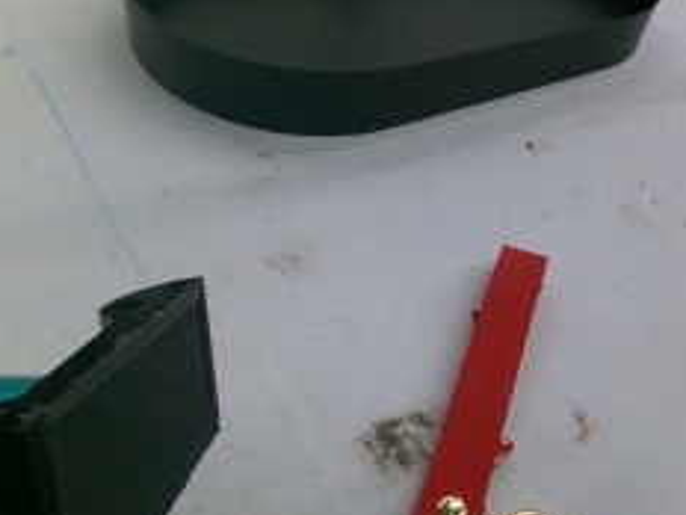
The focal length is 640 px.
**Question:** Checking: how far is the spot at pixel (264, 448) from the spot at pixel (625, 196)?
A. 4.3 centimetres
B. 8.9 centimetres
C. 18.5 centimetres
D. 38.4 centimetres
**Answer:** C

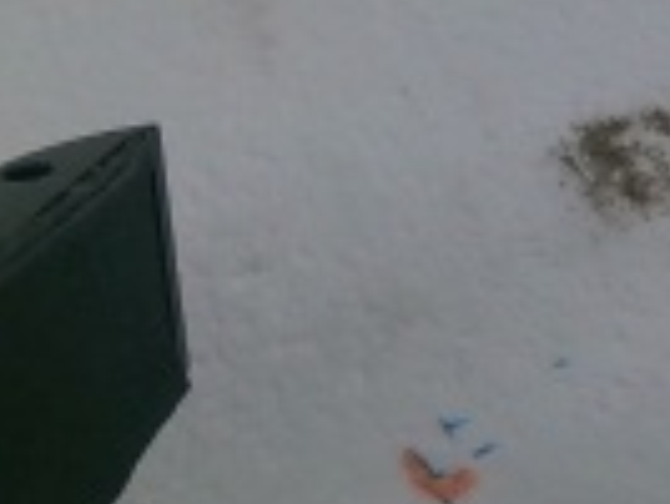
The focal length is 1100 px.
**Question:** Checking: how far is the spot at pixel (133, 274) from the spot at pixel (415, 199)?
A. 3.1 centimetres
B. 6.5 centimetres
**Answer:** B

